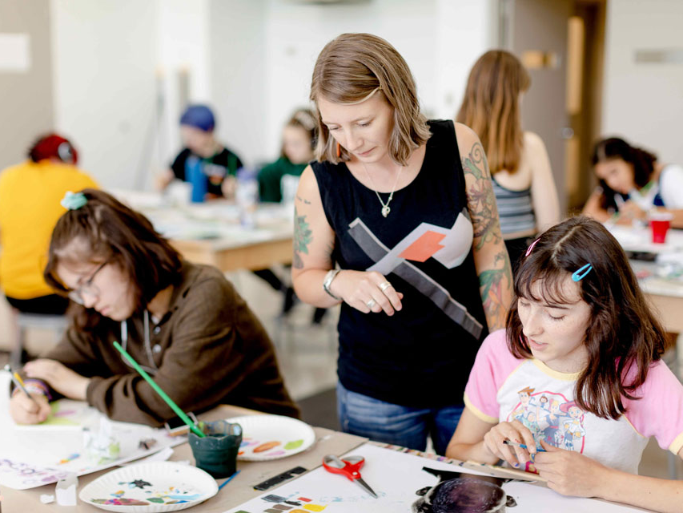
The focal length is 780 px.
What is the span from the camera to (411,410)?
5.45 feet

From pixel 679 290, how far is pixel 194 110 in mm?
2999

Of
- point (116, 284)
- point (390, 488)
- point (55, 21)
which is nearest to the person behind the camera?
point (390, 488)

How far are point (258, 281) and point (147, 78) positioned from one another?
8.45 feet

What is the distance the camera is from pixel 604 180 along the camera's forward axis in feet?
11.8

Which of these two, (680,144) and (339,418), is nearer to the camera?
(339,418)

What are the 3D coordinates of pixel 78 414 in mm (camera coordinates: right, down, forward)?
(-590, 354, 1753)

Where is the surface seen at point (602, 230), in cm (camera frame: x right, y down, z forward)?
(45, -5, 134)

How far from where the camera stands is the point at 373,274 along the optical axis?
1432 mm

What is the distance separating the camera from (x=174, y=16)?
7130 mm

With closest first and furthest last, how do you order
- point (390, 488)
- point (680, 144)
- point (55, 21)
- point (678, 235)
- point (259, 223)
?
point (390, 488), point (678, 235), point (259, 223), point (680, 144), point (55, 21)

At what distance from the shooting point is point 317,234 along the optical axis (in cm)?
163

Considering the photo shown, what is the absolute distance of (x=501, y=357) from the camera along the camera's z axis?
1468 millimetres

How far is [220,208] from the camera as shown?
14.0ft

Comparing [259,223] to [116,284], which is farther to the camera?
[259,223]

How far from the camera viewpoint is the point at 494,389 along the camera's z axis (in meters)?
1.47

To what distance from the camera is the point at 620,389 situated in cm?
134

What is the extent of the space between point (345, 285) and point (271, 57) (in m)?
6.40

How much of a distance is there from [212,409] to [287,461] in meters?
0.37

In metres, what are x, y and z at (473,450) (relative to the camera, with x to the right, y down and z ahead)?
(0.25, 0.36, 1.45)

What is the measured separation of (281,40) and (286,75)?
1.09 ft

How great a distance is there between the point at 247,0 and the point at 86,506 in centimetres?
662

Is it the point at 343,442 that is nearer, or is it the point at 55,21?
the point at 343,442
